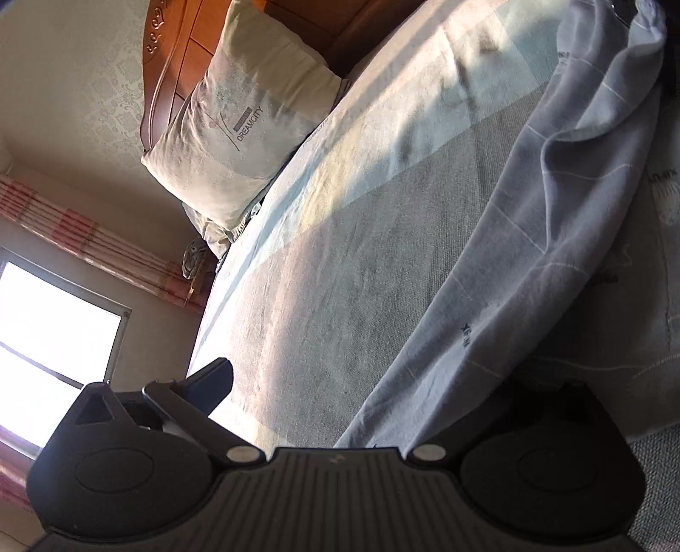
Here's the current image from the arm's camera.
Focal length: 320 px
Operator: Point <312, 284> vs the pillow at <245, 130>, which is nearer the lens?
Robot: point <312, 284>
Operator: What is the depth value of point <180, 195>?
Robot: 85.1 cm
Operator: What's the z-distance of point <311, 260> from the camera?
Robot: 35.1 cm
